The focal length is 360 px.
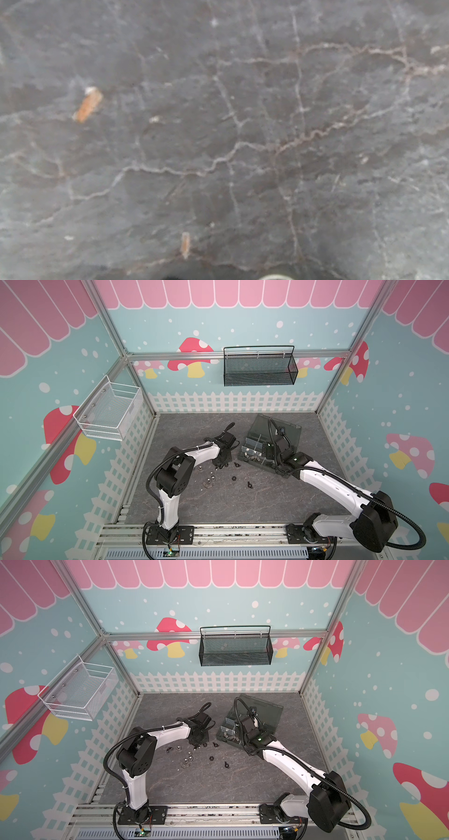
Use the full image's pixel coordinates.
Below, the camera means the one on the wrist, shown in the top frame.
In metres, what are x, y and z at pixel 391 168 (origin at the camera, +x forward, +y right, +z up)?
(0.085, 0.042, -0.007)

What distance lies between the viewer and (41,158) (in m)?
0.098

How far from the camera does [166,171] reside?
0.094 m

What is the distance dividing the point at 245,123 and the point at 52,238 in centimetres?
5.5

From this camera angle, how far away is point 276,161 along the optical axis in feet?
0.292

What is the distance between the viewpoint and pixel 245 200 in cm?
9.2

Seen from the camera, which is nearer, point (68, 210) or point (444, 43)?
point (444, 43)

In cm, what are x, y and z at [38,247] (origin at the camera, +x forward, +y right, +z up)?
(10.2, -4.4, -2.5)

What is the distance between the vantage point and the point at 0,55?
0.316 ft

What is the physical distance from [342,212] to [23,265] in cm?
8.0

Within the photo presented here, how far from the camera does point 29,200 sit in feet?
0.329

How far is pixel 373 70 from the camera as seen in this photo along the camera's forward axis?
8.2 cm

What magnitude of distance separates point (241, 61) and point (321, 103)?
21 millimetres

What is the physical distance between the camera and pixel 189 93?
0.090 m

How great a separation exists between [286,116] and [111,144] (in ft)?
0.139

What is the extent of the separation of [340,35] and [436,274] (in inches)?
2.53

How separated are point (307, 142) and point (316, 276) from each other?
33mm

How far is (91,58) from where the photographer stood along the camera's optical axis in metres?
0.093

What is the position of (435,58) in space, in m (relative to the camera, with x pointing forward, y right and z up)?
(0.079, 0.051, 0.019)

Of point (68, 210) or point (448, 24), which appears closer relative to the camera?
point (448, 24)
